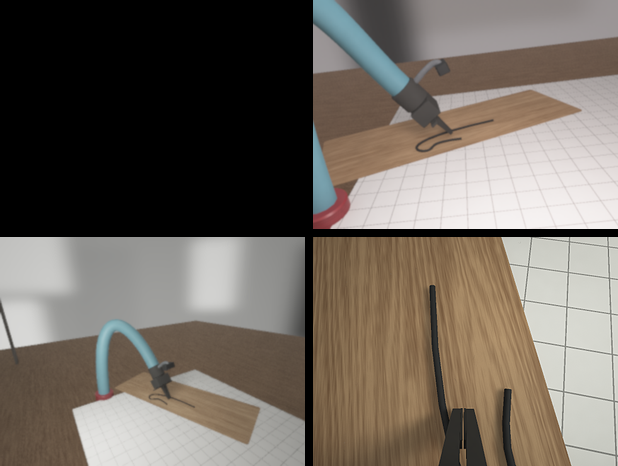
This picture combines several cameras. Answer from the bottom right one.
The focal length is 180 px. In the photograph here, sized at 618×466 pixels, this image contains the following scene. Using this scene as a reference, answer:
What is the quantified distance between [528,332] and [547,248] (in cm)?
10.7

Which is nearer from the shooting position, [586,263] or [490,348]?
[490,348]

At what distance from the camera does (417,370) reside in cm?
16.5

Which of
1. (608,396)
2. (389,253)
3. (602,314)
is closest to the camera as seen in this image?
(608,396)

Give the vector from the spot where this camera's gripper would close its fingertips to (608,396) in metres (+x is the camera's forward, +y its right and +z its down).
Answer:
(0.009, 0.124, -0.010)

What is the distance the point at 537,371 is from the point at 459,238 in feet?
0.549

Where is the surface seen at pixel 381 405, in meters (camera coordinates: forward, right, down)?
(0.157, -0.072, 0.046)

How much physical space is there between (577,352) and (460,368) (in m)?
0.108

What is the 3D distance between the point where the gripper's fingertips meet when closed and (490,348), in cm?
6.1

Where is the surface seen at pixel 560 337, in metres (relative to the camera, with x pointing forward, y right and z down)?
(0.174, 0.090, -0.013)

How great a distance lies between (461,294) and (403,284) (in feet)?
0.203

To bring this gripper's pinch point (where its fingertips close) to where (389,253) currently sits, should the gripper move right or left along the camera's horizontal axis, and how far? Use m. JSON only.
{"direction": "left", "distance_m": 0.083}

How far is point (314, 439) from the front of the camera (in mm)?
150

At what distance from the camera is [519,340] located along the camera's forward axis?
17.2 centimetres

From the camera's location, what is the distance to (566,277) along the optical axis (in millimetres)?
193

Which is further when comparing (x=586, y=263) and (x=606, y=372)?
(x=586, y=263)

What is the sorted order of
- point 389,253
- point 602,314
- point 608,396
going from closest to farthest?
1. point 608,396
2. point 602,314
3. point 389,253

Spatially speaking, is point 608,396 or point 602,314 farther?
point 602,314

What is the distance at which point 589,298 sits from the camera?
0.185 metres

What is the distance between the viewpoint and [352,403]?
158 millimetres

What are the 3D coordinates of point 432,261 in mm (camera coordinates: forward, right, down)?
(200, -35, -98)

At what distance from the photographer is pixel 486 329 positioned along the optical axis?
0.176 m

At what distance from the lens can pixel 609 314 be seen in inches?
7.08

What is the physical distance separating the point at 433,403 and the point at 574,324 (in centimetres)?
15.1

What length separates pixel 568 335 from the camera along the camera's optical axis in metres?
0.174

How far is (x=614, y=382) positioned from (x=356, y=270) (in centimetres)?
27.5
